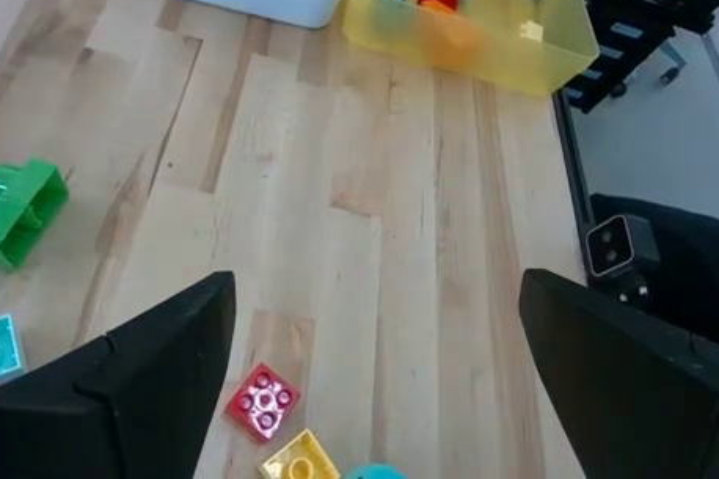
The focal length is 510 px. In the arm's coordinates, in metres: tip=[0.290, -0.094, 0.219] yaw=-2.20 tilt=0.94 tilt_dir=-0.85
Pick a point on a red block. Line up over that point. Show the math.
Red block: pixel (264, 399)
Going straight down, the gripper lands at: (247, 429)
Offset right in the picture ≈ 0.008 m
Offset up in the picture ≈ 0.016 m
Picture right, in the arm's axes = (cos(yaw), sin(yaw)) = (cos(-2.20), sin(-2.20)) = (-0.589, -0.808)
Picture up, in the arm's axes = (-sin(yaw), cos(yaw)) = (0.808, -0.589)
Move = offset right · picture right + offset up · picture up = 0.008 · (-0.589, -0.808) + 0.016 · (0.808, -0.589) = (0.008, -0.016) m
Goal = tip + move = (0.290, -0.094) + (0.008, -0.016) = (0.298, -0.110) m
Distance to move = √(0.008² + (-0.016)²) = 0.018 m
Lined up already (within 0.02 m)? 0.018 < 0.02, so yes
